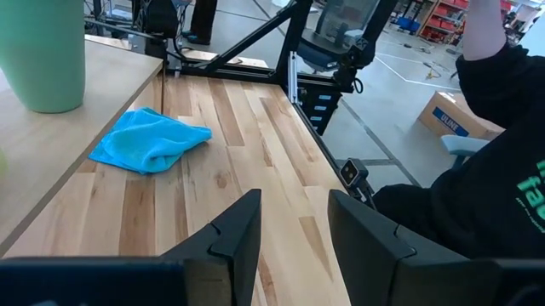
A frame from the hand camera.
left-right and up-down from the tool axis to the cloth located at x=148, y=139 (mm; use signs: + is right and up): [-230, -82]
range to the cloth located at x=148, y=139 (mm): 479
